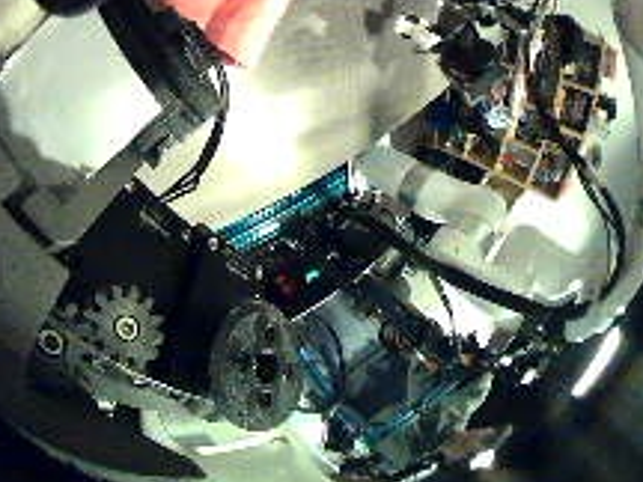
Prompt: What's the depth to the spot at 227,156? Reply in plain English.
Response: The depth of the spot at 227,156 is 214 mm.

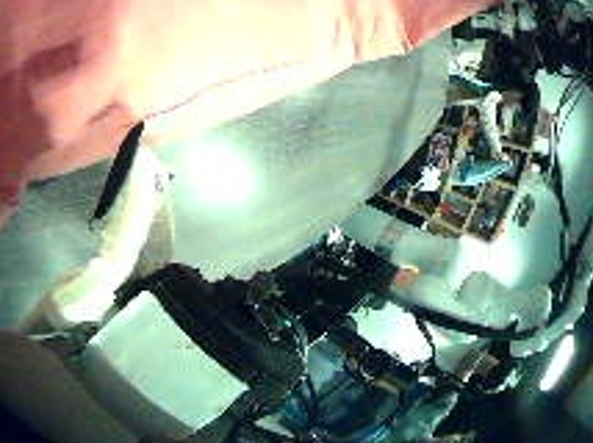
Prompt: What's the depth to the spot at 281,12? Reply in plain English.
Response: The depth of the spot at 281,12 is 95 mm.

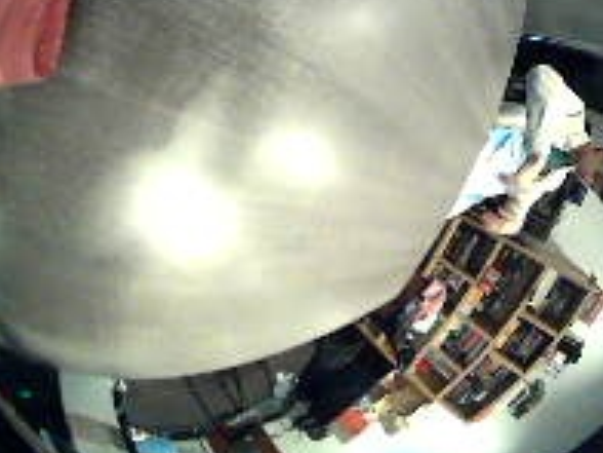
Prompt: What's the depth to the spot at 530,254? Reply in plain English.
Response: The depth of the spot at 530,254 is 1141 mm.

